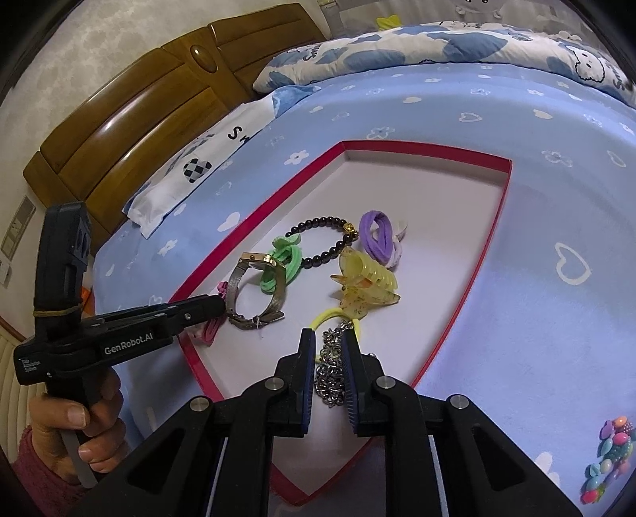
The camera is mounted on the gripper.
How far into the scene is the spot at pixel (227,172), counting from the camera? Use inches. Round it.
Roughly 19 inches.
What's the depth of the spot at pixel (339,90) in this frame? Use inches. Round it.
Estimated at 22 inches.
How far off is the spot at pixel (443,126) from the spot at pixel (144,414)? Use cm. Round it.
roughly 51 centimetres
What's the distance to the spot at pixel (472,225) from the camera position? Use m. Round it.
Roughly 0.16 metres.
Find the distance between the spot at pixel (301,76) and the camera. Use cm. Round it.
About 78 centimetres from the camera.
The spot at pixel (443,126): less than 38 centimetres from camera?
yes
